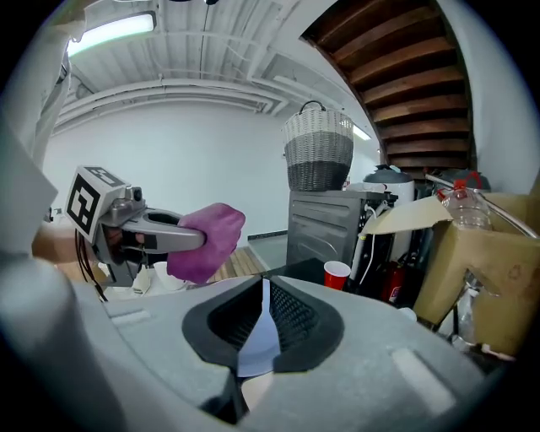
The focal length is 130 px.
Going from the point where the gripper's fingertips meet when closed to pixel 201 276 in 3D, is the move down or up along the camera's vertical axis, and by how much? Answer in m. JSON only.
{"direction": "down", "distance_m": 0.033}

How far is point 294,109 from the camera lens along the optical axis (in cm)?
216.8

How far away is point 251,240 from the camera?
220.4cm

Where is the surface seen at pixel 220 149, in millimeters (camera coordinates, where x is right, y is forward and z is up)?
(-721, 1759, 952)

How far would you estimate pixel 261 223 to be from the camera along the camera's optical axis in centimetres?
223.3

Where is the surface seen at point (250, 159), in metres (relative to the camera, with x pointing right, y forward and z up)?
(-0.294, 1.982, 0.858)

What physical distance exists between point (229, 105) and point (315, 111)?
1.914 meters

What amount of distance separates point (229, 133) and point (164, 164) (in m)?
1.062

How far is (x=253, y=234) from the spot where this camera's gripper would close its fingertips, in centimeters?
214.1

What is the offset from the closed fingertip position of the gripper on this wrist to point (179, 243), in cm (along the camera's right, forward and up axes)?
(-10.1, 2.8, 1.5)

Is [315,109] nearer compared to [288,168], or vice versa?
[315,109]

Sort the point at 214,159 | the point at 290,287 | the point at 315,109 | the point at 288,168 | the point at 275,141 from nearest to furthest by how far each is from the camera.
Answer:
the point at 290,287 → the point at 315,109 → the point at 288,168 → the point at 214,159 → the point at 275,141

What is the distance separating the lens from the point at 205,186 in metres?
1.755

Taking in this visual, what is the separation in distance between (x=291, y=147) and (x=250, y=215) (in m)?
1.585

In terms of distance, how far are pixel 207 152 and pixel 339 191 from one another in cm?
185.8

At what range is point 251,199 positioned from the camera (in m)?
2.094

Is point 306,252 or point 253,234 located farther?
point 253,234

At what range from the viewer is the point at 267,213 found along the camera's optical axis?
2256 mm

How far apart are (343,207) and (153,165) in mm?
2225

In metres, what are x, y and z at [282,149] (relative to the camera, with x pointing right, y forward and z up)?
(0.257, 2.195, 1.151)

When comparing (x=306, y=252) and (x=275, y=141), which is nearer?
(x=306, y=252)

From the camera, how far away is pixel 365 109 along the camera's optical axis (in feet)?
3.471

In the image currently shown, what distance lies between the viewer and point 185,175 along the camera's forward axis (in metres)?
1.601

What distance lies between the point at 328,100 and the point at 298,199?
81.86 inches

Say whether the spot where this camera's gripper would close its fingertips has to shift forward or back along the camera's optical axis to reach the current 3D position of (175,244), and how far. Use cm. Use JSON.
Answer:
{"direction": "forward", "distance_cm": 2.5}

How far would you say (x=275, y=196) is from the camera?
2275 mm

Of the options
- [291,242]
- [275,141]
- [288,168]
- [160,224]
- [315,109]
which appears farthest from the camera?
[275,141]
